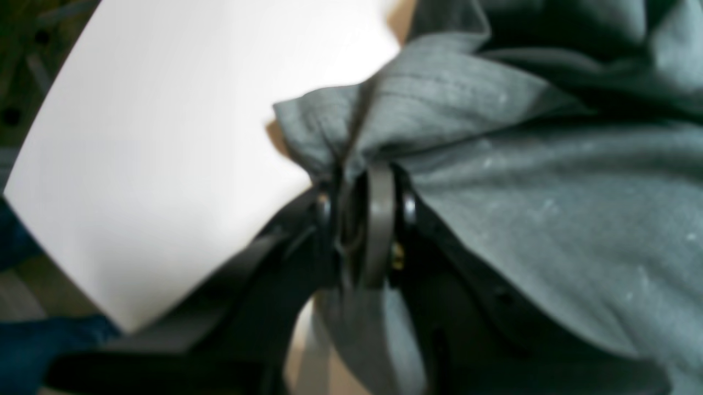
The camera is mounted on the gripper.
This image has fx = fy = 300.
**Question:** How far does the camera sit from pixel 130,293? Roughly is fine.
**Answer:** 13 centimetres

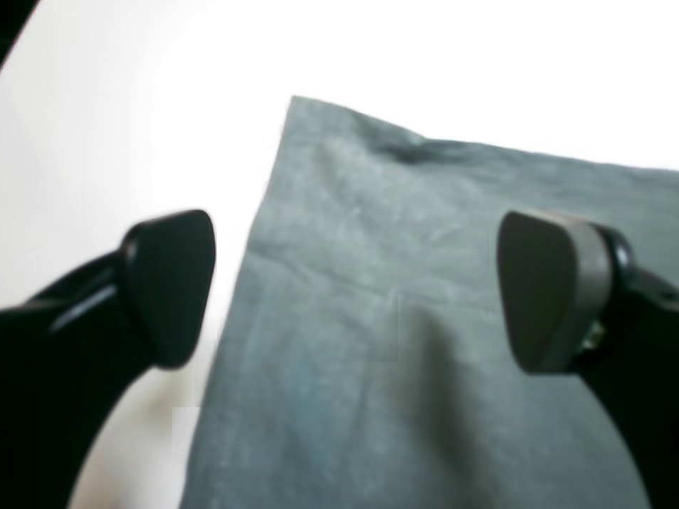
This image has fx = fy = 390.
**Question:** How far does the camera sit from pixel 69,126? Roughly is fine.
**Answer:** 22 centimetres

